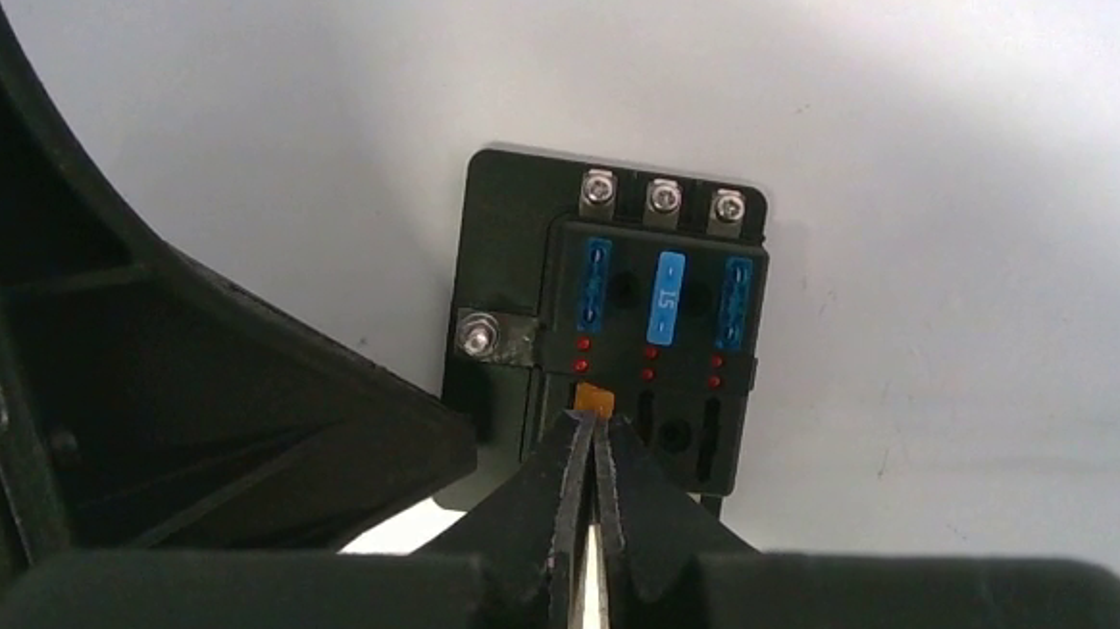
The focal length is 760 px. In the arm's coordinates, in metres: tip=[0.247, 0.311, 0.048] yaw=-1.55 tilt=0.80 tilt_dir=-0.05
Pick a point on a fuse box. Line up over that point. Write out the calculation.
Fuse box: pixel (649, 324)
Spot straight below the gripper: (573, 399)
Error right in the picture ≈ 0.016 m
Error up in the picture ≈ 0.019 m
Picture right, in the arm's axes = (cos(yaw), sin(yaw)) = (cos(-1.55), sin(-1.55)) = (0.021, -1.000)
Picture up, in the arm's axes = (-sin(yaw), cos(yaw)) = (1.000, 0.021)
Move = error right × picture right + error up × picture up = 0.016 × (0.021, -1.000) + 0.019 × (1.000, 0.021) = (0.019, -0.016) m
Target = tip + move = (0.247, 0.311) + (0.019, -0.016) = (0.266, 0.295) m
Length of the move = √(0.019² + (-0.016)²) = 0.025 m
Lined up already (within 0.02 m)? 0.025 ≥ 0.02, so no
